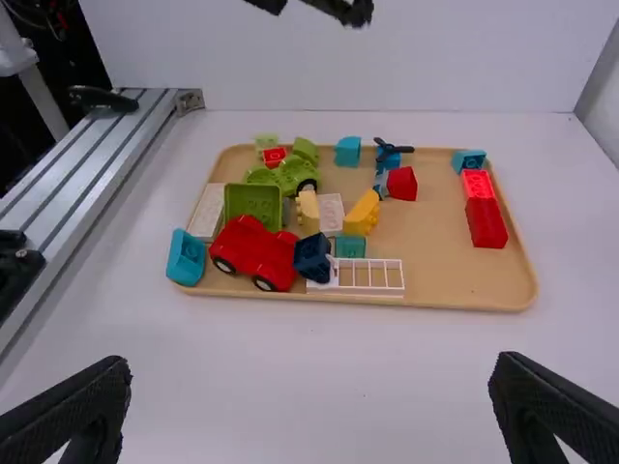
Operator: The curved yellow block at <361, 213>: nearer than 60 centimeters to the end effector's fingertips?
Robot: yes
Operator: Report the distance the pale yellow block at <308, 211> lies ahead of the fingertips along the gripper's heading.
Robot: about 32.6 centimeters
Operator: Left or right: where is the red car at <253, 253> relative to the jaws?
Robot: left
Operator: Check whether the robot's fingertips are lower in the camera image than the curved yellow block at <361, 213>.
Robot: yes
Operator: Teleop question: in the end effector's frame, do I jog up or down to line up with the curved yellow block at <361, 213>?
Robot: down
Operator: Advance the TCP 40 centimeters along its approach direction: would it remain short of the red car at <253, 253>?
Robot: no
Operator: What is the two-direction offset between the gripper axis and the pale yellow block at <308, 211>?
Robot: left by 0.5 centimeters; down by 8.8 centimeters
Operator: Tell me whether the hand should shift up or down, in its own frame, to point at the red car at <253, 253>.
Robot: down
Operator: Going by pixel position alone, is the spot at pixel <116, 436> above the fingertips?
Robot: no
